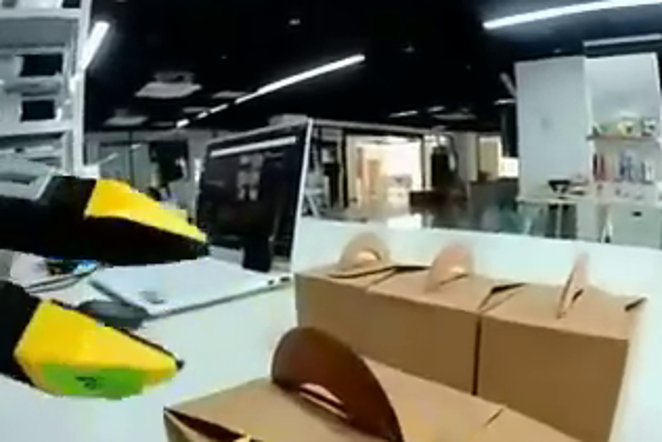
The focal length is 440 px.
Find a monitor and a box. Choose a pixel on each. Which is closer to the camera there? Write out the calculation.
Monitor: pixel (250, 200), depth ≈ 77.4 cm
Box: pixel (556, 346), depth ≈ 22.9 cm
Comparison: 22.9 < 77.4
Closer: box
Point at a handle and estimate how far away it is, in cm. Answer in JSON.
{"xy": [311, 359], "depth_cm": 16.0}
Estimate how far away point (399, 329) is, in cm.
31.8
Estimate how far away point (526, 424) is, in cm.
14.2
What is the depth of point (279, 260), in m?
0.688
